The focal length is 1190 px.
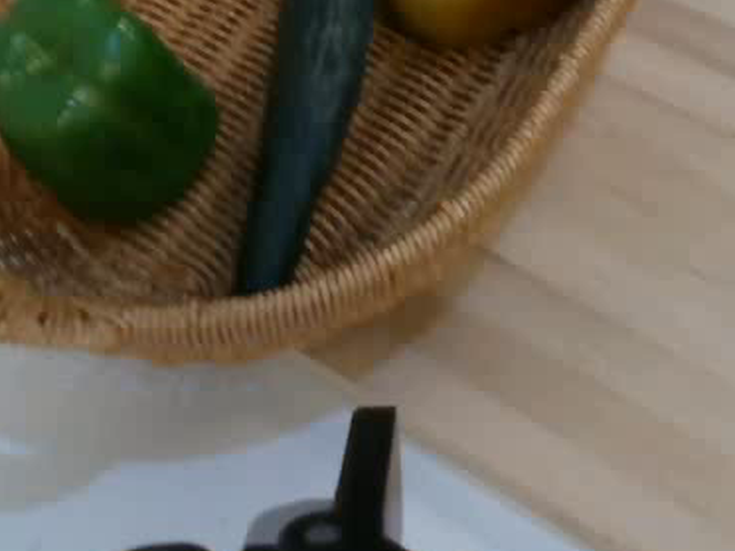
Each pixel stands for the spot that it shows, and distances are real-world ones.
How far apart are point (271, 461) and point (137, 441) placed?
0.163 ft

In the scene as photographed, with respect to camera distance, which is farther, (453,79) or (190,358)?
(453,79)

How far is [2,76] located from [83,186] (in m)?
0.046

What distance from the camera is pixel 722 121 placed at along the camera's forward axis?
46.5cm

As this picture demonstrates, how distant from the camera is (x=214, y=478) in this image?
425 millimetres

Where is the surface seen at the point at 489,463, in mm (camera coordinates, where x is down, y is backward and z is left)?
(65, -414, -42)

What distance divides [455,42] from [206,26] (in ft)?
0.359

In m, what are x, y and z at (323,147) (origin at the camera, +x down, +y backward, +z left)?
(-0.047, -0.432, 0.016)

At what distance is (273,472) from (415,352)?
66 millimetres

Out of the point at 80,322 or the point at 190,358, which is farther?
the point at 190,358

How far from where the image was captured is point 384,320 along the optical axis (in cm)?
44.4

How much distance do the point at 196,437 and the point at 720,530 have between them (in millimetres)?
184

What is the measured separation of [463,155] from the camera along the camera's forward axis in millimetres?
458

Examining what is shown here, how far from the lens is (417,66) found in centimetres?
48.0

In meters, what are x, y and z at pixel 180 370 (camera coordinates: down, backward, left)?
(0.035, -0.448, 0.069)

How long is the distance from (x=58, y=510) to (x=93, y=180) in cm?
11.5

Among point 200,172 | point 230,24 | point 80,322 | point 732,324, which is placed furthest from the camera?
point 230,24

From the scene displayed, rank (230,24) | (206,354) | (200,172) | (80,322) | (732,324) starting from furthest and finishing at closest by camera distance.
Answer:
(230,24) > (200,172) > (732,324) > (206,354) > (80,322)

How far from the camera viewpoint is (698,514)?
0.398 metres

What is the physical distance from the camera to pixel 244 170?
465mm

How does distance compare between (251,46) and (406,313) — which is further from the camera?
(251,46)

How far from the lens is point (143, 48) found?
0.407 meters

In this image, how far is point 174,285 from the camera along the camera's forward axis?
445 mm
